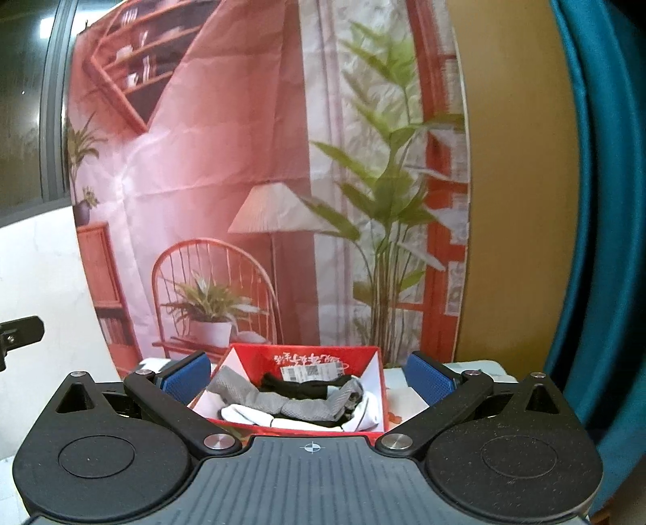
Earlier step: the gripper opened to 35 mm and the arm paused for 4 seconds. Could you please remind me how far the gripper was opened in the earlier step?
The gripper was opened to 35 mm.
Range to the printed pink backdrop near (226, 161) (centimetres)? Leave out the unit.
73.0
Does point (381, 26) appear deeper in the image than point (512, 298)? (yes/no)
No
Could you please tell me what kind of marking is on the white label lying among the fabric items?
A printed barcode
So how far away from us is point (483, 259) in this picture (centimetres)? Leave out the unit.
69.3
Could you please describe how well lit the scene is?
The scene is fairly evenly and clearly lit, with no heavy shadows hiding the main items.
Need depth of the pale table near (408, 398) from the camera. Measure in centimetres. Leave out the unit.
61.5
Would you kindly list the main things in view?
There is a gripper, an open box holding fabric items, a printed backdrop showing a room with plants, a chair and a lamp, and a teal curtain.
